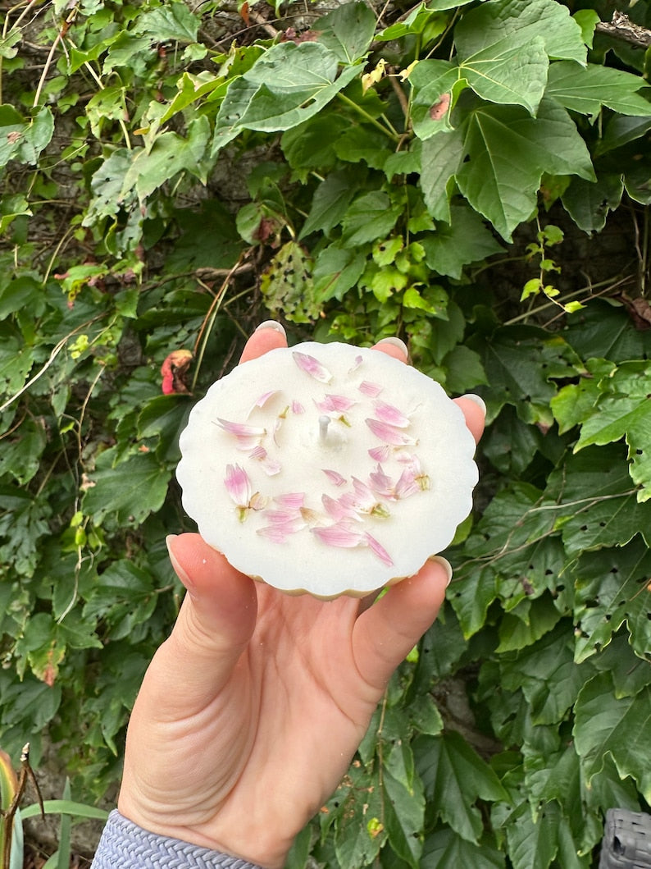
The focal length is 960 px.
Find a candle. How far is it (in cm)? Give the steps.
Location: (328, 468)
Opposite edges: (179, 462), (476, 475)
Size in pixels = √((476 − 179)² + (475 − 462)²) = 297 px
Actual size ≈ 8.5 cm
Distance = focal length × actual size / size in pixels = 960 × 8.5 / 297 = 27.5 cm
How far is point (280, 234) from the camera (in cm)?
39.6
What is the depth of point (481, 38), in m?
0.316
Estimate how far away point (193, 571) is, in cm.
25.2
